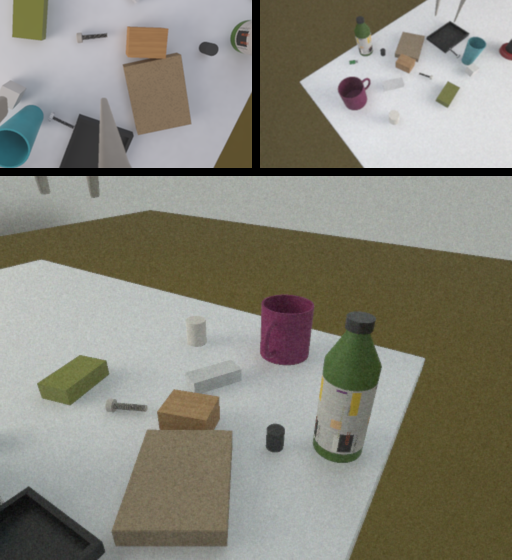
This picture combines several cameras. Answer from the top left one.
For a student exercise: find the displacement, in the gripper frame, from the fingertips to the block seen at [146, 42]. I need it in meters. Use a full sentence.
The arm brings its fingertips to the block seen at [146, 42] by translating the gripper 0.10 m to the right, 0.01 m up and 0.25 m forward.
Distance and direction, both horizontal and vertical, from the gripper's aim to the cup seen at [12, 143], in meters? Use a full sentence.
The lateral and vertical move bringing the gripper in line with the cup seen at [12, 143] is 0.13 m to the left and 0.17 m down.
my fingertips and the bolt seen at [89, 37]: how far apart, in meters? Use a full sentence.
Measured at the fingertips, my distance to the bolt seen at [89, 37] is 0.27 m.
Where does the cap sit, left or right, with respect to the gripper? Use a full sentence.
To line up with the cap, the gripper must shift right.
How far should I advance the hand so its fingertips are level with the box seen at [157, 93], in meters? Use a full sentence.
Looking down the gripper's axis, the fingertips are behind the box seen at [157, 93] by 0.26 m.
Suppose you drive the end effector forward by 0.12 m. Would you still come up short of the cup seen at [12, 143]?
Yes.
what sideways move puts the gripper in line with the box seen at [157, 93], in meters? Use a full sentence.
Compared with the fingertips, the box seen at [157, 93] sits off to the side by 0.13 m to the right.
